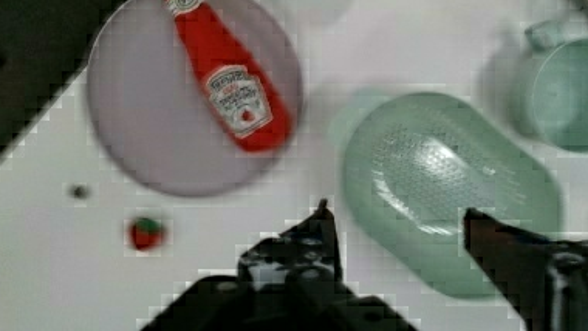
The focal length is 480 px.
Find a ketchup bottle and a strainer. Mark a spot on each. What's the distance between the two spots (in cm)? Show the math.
Ketchup bottle: at (245, 102), depth ≈ 51.6 cm
Strainer: at (432, 164), depth ≈ 55.9 cm
Gap across the image ≈ 22.4 cm
Depth gap = 55.9 − 51.6 = 4.3 cm
Straight-line distance = √(gap across the image² + depth gap²) = √(22.4² + 4.3²) = 22.8 cm
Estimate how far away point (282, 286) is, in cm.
10.9
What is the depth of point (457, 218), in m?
0.556
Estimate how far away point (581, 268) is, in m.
0.117
